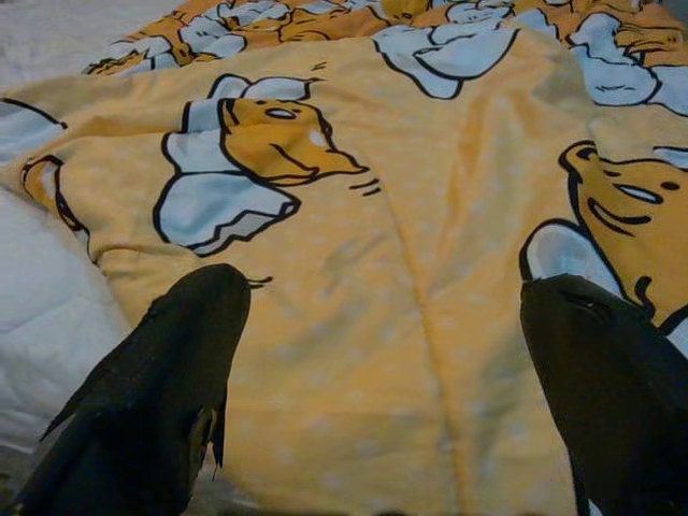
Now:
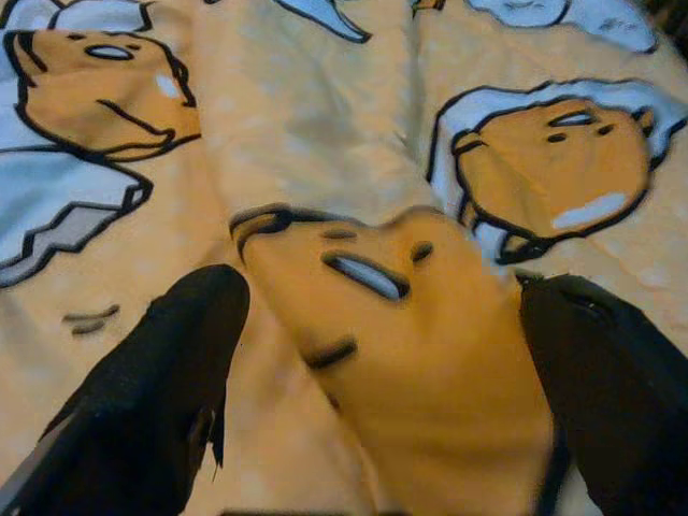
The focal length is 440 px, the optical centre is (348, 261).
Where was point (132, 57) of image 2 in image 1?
[295, 117]
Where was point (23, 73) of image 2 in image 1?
[224, 125]
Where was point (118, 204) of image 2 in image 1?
[276, 213]
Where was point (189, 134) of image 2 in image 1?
[329, 171]
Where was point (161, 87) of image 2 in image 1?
[312, 138]
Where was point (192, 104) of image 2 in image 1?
[334, 151]
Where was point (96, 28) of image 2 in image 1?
[272, 97]
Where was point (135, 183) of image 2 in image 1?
[289, 200]
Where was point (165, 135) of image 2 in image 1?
[311, 171]
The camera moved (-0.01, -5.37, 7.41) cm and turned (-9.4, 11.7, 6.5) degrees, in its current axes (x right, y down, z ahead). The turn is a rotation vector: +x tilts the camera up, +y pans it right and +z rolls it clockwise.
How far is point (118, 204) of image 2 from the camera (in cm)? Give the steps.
Match in image 1: (276, 213)
Lens distortion: small
Without the rotation = (276, 213) rotated by (9.4, -11.7, -6.5) degrees = (165, 147)
Shift in y = 147 - 204 = -57 px
Pixels from centre = 147 - 261 = -114 px
Depth = (focal length * move down - pixels from centre * move ahead) / shift = (440 * (-5.37) - (-114) * 7.41) / (-57) = (-2362.8 - (-844.74)) / (-57) = -1518.06 / (-57) = 26.6 cm
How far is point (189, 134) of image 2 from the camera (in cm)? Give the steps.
Match in image 1: (329, 171)
Lens distortion: small
Without the rotation = (329, 171) rotated by (9.4, -11.7, -6.5) degrees = (218, 96)
Shift in y = 96 - 134 = -38 px
Pixels from centre = 96 - 261 = -165 px
Depth = (focal length * move down - pixels from centre * move ahead) / shift = (440 * (-5.37) - (-165) * 7.41) / (-38) = (-2362.8 - (-1222.65)) / (-38) = -1140.15 / (-38) = 30.0 cm
